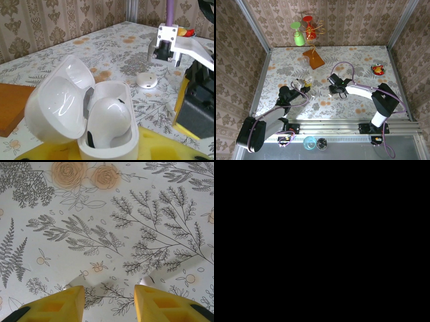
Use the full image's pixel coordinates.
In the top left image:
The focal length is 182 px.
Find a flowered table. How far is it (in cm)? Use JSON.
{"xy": [97, 52], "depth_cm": 58.9}
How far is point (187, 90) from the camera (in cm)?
20.5
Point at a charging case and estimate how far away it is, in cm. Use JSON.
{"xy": [107, 157], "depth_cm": 5.3}
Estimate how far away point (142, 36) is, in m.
0.72
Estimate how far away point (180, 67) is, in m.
0.50
